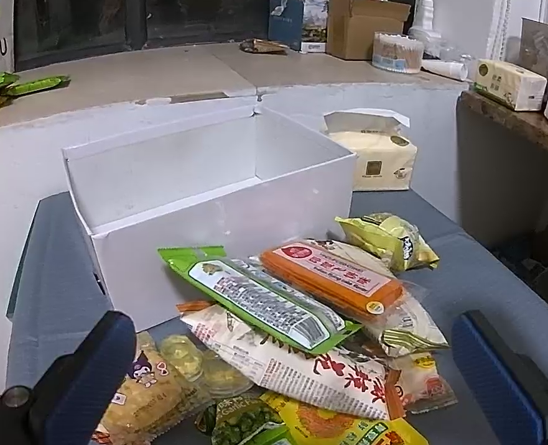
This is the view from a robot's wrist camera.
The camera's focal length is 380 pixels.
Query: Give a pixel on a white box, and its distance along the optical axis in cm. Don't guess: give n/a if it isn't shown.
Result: (x=210, y=171), 54 centimetres
